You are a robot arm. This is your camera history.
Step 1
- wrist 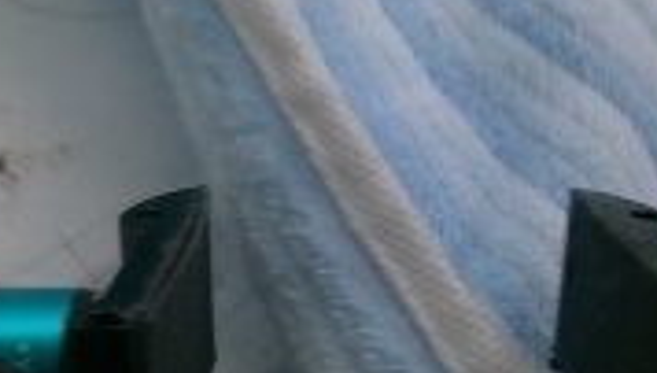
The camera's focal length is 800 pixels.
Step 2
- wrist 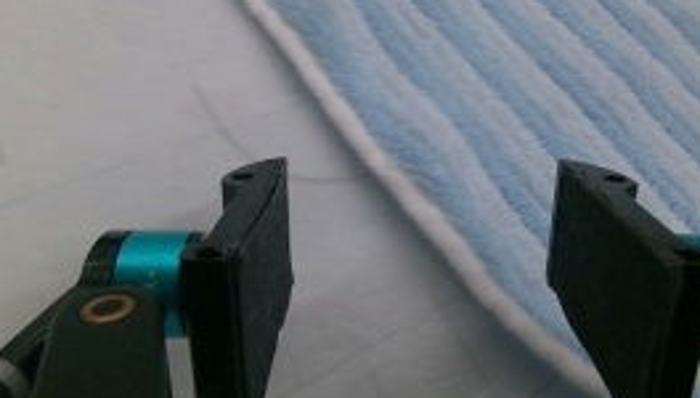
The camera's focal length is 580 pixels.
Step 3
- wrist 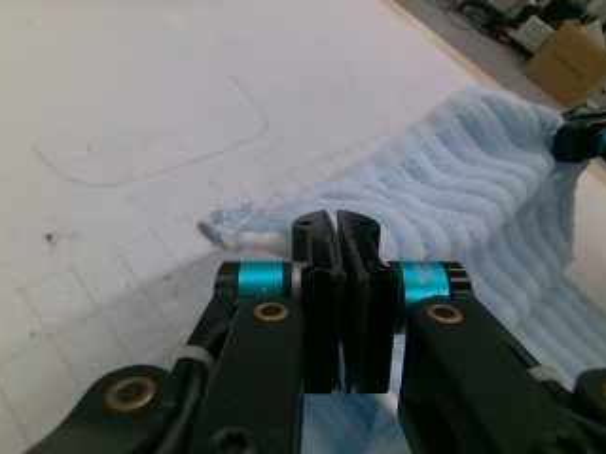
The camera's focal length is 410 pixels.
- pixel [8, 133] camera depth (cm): 19.8
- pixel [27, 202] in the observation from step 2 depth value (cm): 11.5
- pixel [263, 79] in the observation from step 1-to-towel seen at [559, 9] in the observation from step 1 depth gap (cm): 6.1
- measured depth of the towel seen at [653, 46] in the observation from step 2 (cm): 17.5
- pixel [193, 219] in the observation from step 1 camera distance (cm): 8.6
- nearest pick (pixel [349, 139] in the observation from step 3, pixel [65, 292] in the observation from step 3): pixel [65, 292] in the observation from step 3
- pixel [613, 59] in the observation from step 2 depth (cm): 16.8
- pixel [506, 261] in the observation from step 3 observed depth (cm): 23.6
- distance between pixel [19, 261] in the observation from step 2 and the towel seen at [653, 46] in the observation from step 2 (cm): 18.0
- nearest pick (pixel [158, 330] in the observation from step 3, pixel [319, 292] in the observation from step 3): pixel [319, 292] in the observation from step 3
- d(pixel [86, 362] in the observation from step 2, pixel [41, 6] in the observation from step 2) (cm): 11.0
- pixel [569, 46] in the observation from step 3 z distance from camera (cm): 264.9
